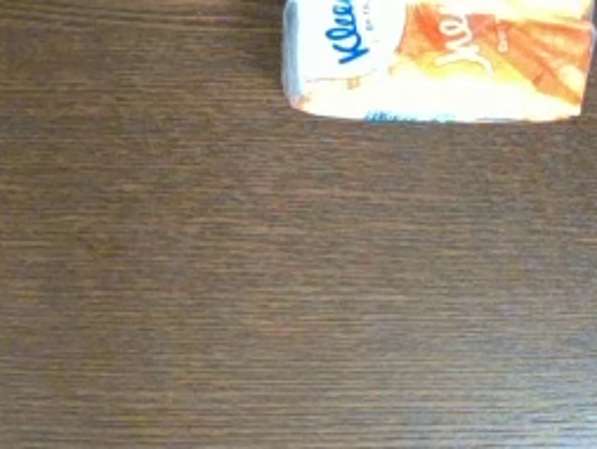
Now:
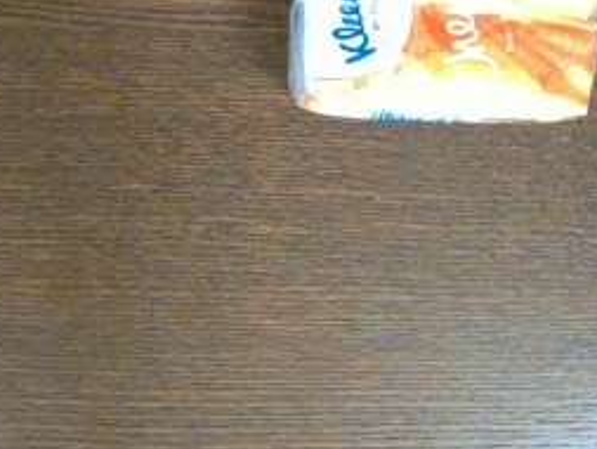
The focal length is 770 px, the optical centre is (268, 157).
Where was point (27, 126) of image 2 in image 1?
[20, 127]
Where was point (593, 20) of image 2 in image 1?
[586, 19]
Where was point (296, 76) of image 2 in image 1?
[289, 77]
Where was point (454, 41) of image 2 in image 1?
[447, 41]
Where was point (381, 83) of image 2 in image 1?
[374, 84]
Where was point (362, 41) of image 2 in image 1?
[355, 41]
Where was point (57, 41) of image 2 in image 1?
[51, 42]
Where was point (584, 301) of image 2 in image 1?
[578, 300]
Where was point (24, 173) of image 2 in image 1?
[18, 174]
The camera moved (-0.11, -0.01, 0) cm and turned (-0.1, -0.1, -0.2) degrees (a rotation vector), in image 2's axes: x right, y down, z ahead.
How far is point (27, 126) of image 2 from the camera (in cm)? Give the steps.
Same point in image 1: (20, 127)
Lens distortion: small
Corrected for the turn = (20, 127) rotated by (0.1, 0.1, 0.2) degrees = (22, 125)
Parallax in x = 22 − 27 = -5 px, too small to triangulate
Estimated depth ≈ 21.0 cm
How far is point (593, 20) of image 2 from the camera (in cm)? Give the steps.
Same point in image 1: (586, 19)
Lens distortion: small
Corrected for the turn = (586, 19) rotated by (0.1, 0.1, 0.2) degrees = (588, 19)
Parallax in x = 588 − 593 = -5 px, too small to triangulate
Estimated depth ≈ 19.2 cm
